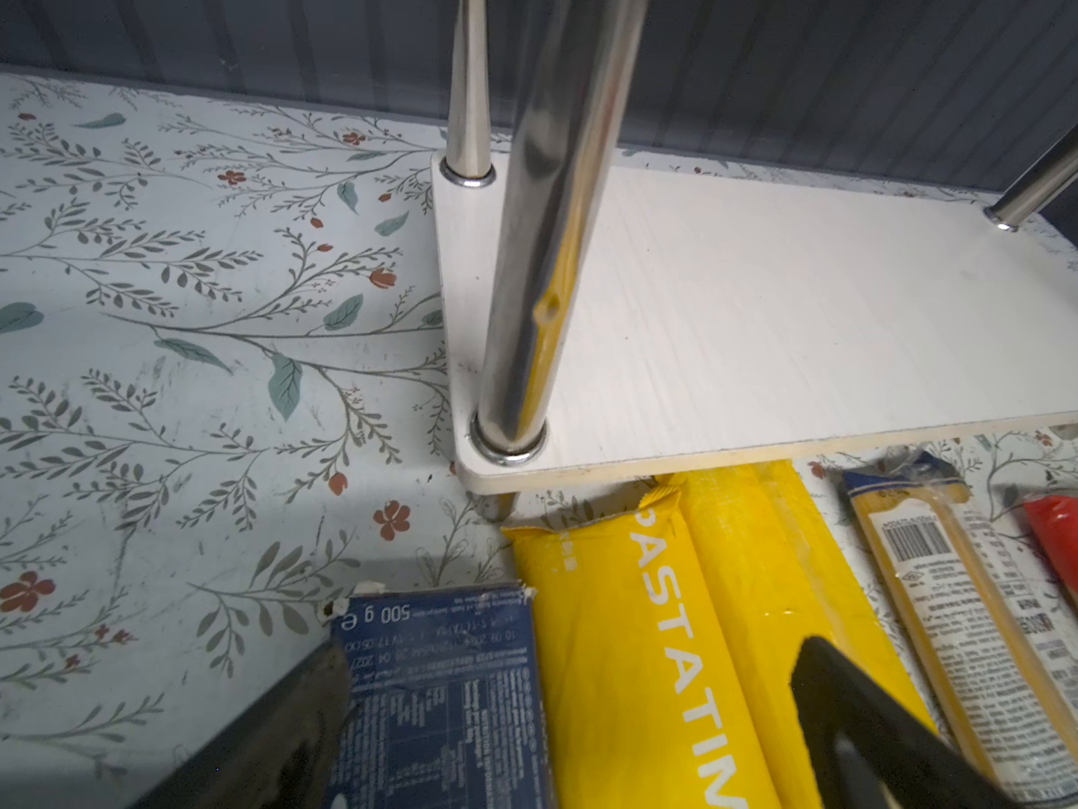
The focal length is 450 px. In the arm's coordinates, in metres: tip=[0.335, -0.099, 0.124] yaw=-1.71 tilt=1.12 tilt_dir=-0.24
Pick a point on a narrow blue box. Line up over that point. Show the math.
Narrow blue box: pixel (442, 734)
Going straight down, the gripper lands at: (522, 701)
Gap right in the picture ≈ -0.026 m
Gap up in the picture ≈ -0.010 m
Picture right, in the arm's axes = (cos(yaw), sin(yaw)) = (cos(-1.71), sin(-1.71)) = (-0.139, -0.990)
Picture up, in the arm's axes = (-sin(yaw), cos(yaw)) = (0.990, -0.139)
Move = gap right · picture right + gap up · picture up = -0.026 · (-0.139, -0.990) + (-0.010) · (0.990, -0.139) = (-0.006, 0.027) m
New position = tip + move = (0.335, -0.099) + (-0.006, 0.027) = (0.329, -0.072) m
Length of the move = √((-0.006)² + 0.027²) = 0.028 m
Lined up before the move (within 0.02 m)? 0.028 ≥ 0.02, so no
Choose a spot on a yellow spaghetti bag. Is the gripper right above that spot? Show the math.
Yellow spaghetti bag: pixel (779, 577)
Going straight down, the gripper lands at: (522, 701)
Gap right in the picture ≈ 0.116 m
Gap up in the picture ≈ 0.049 m
Picture right, in the arm's axes = (cos(yaw), sin(yaw)) = (cos(-1.71), sin(-1.71)) = (-0.139, -0.990)
Picture up, in the arm's axes = (-sin(yaw), cos(yaw)) = (0.990, -0.139)
Move = gap right · picture right + gap up · picture up = 0.116 · (-0.139, -0.990) + 0.049 · (0.990, -0.139) = (0.032, -0.122) m
New position = tip + move = (0.335, -0.099) + (0.032, -0.122) = (0.367, -0.221) m
Length of the move = √(0.032² + (-0.122)²) = 0.126 m
Lined up (within 0.02 m)? 0.126 ≥ 0.02, so no
